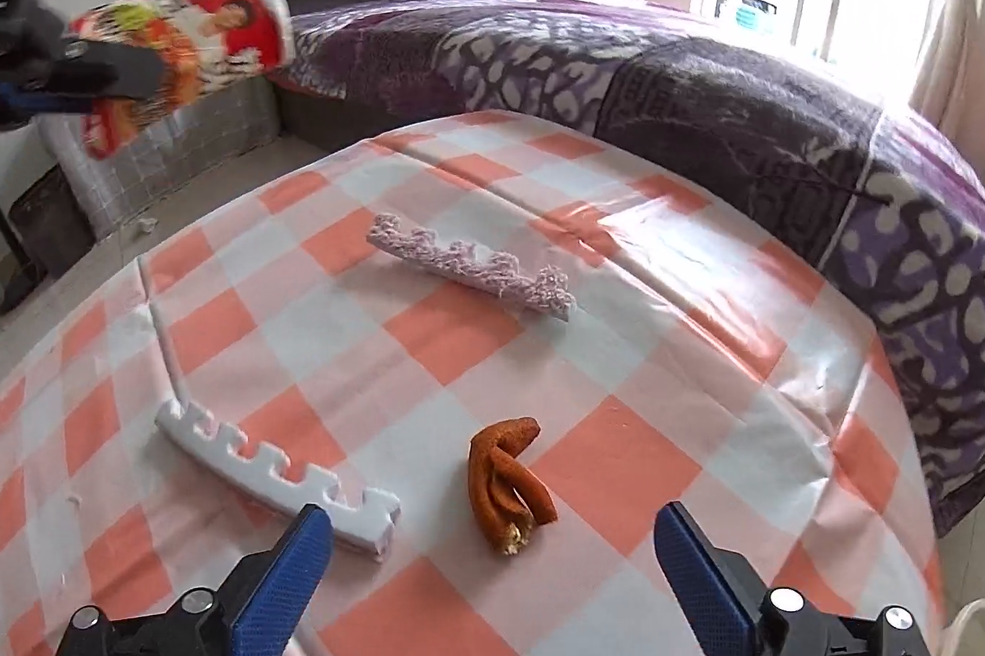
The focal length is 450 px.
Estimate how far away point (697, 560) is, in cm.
8.5
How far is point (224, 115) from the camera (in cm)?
90.4
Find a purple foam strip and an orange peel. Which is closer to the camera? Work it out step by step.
Purple foam strip: at (472, 267), depth: about 24.6 cm
Orange peel: at (508, 480), depth: about 16.4 cm
Comparison: 16.4 < 24.6
Answer: orange peel
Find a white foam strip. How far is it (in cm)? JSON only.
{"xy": [280, 480], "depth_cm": 17.0}
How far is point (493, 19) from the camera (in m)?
0.485
